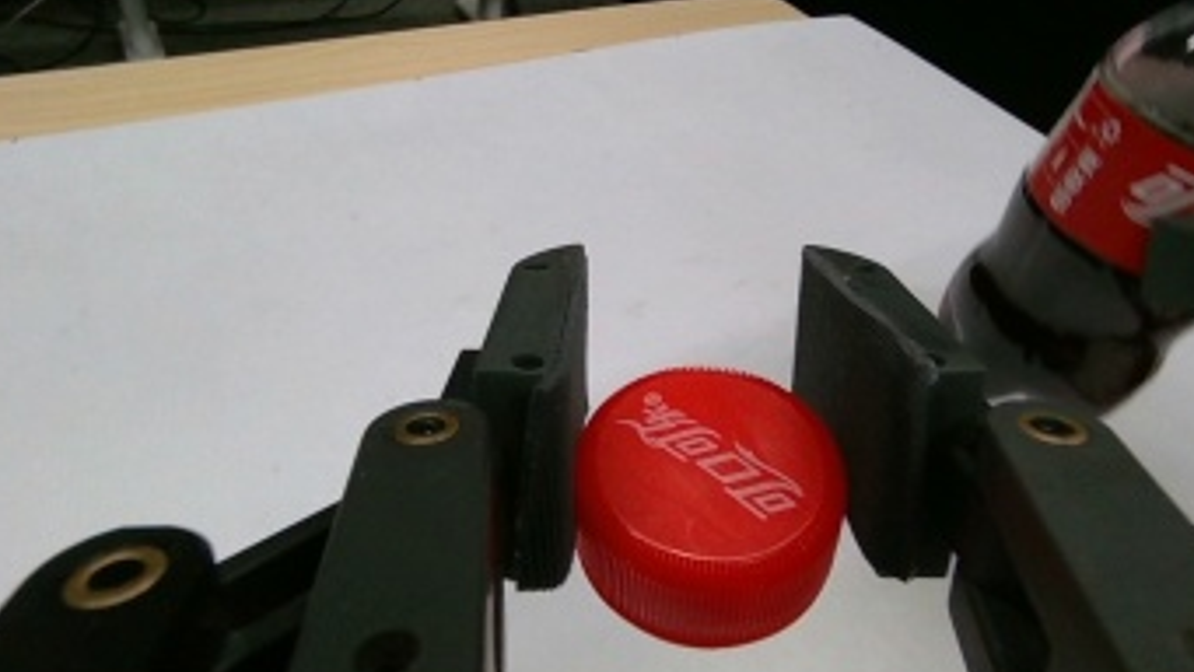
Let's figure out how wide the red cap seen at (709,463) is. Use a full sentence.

To fit around the red cap seen at (709,463), the fingers should spread 0.028 meters.

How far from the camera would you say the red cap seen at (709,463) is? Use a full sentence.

The distance between the lens and the red cap seen at (709,463) is 0.084 meters.

